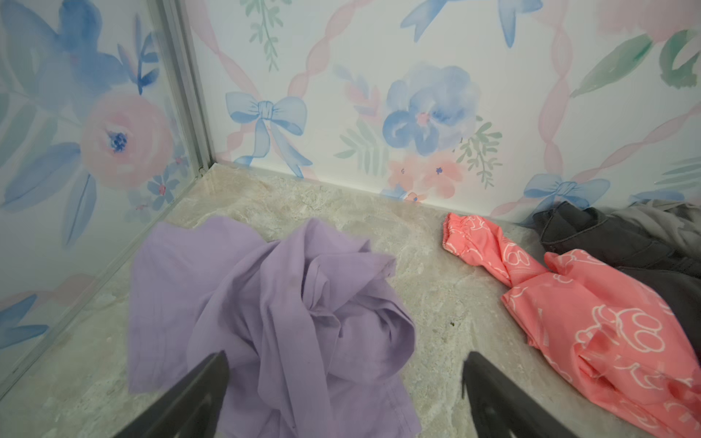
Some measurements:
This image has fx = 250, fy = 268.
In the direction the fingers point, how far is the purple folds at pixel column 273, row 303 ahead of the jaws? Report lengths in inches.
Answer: Looks like 4.1 inches.
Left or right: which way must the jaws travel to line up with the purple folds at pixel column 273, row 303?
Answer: Left.
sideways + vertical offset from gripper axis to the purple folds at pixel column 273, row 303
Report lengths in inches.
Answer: Move the gripper 2.4 inches to the left and 2.7 inches down.
